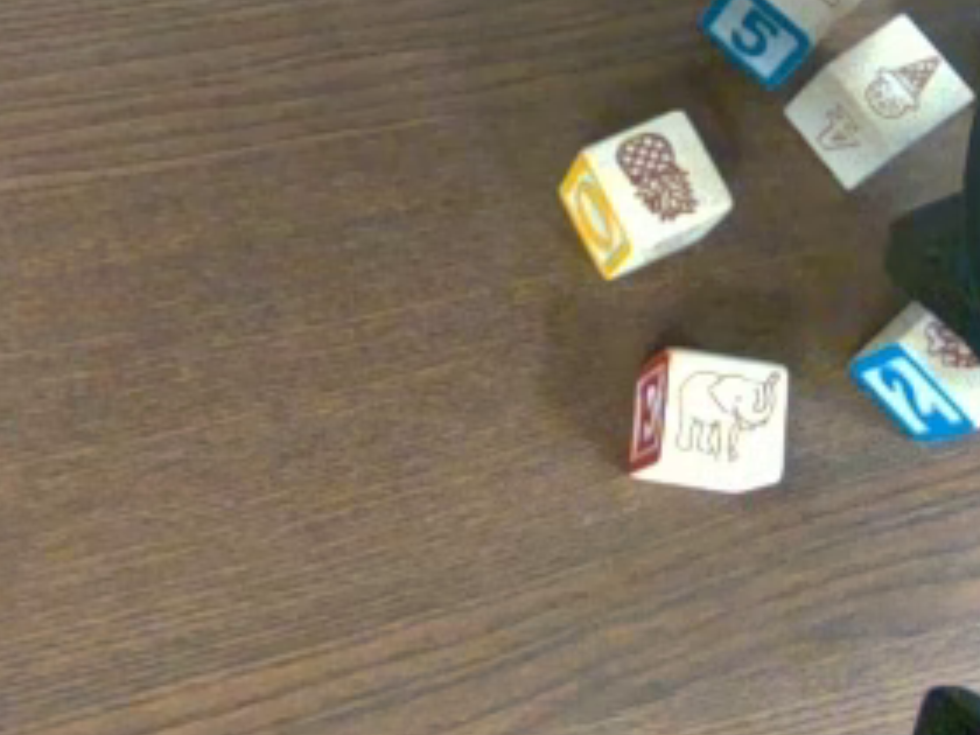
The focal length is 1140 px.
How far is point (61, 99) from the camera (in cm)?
32.4
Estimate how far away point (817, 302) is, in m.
0.320
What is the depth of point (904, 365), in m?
0.300
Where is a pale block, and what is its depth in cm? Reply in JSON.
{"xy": [880, 99], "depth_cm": 30.2}
